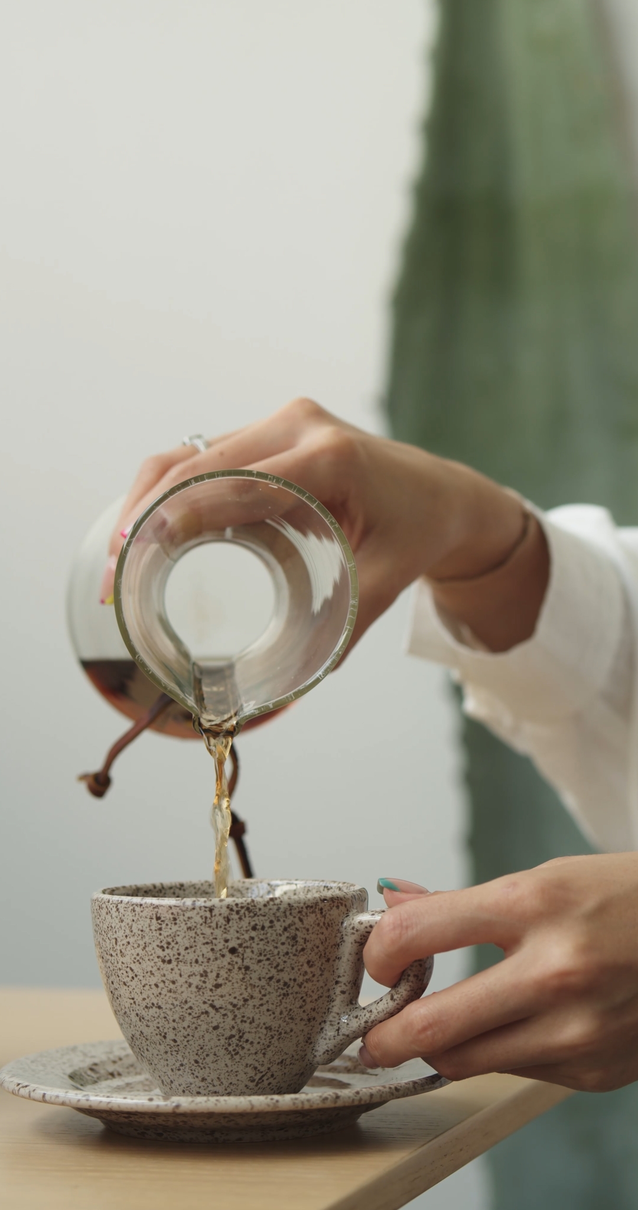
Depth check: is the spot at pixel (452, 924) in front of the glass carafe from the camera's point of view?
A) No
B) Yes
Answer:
B
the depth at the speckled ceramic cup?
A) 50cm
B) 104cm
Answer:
A
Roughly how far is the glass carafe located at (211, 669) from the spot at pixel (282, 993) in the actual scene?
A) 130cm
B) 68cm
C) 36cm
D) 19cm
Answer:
D
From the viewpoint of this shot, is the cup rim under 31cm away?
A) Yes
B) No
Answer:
B
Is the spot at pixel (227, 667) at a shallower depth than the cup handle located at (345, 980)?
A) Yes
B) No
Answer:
B
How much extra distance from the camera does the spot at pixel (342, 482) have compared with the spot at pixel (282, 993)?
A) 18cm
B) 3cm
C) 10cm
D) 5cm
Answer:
A
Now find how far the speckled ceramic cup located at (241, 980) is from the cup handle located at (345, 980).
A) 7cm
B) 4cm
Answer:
B
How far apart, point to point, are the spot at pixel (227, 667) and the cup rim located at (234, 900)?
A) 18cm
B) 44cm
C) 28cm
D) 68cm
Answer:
A
